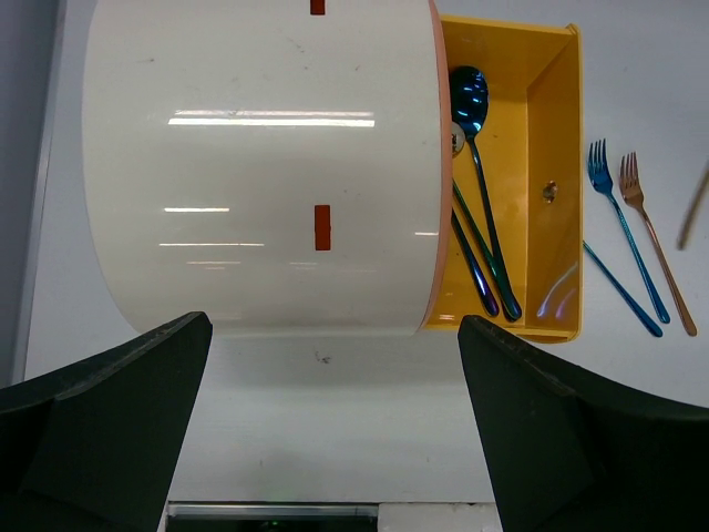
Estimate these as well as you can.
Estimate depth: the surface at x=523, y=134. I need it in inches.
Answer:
It's about 14.5in away.
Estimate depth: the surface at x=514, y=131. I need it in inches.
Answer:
It's about 14.5in away.
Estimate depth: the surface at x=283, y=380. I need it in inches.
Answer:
It's about 16.7in away.
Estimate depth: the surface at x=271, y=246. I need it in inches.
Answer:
It's about 8.0in away.
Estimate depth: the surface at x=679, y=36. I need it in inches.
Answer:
It's about 19.8in away.
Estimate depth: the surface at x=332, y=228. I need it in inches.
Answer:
It's about 8.1in away.
